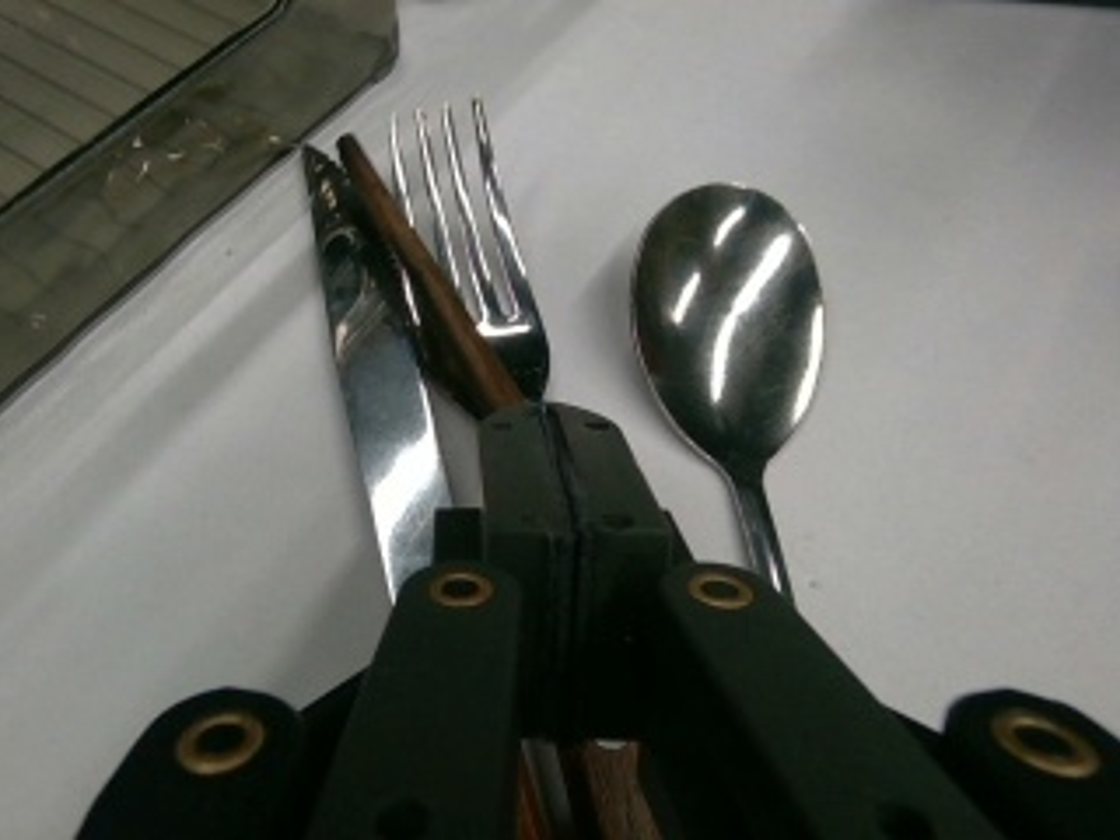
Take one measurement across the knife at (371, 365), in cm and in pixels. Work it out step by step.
Actual span ≈ 1.5 cm
Endpoints: (337, 373), (416, 356)
Apparent span = √((416 − 337)² + (373 − 356)²) = 81 px
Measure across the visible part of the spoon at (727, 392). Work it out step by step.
Actual span ≈ 2.7 cm
Endpoints: (656, 392), (810, 392)
Apparent span = 810 − 656 = 154 px
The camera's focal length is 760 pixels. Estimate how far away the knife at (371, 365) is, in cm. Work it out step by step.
Distance from the camera = focal length × actual span ÷ apparent span = 760 × 1.5 ÷ 81 = 14.1 cm
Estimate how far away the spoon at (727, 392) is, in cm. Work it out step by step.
Distance from the camera = focal length × actual span ÷ apparent span = 760 × 2.7 ÷ 154 = 13.3 cm
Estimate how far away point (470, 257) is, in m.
0.15
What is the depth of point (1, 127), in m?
0.17
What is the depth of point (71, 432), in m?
0.13
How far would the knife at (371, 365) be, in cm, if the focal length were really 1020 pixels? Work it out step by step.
Distance from the camera = focal length × actual span ÷ apparent span = 1020 × 1.5 ÷ 81 = 18.9 cm
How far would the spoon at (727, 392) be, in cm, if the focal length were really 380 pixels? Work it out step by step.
Distance from the camera = focal length × actual span ÷ apparent span = 380 × 2.7 ÷ 154 = 6.7 cm
